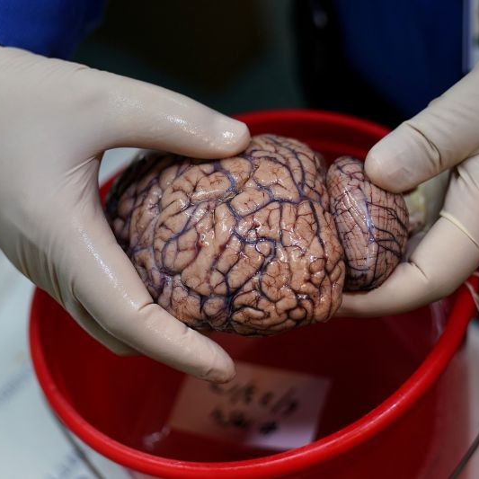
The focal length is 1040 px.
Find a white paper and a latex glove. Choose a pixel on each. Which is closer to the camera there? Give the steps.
White paper: at (253, 408), depth ≈ 52.5 cm
Latex glove: at (55, 186), depth ≈ 42.4 cm
Compare the depths: 42.4 < 52.5
Closer: latex glove
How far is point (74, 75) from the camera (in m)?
0.433
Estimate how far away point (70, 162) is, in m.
0.428
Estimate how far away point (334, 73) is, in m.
0.635
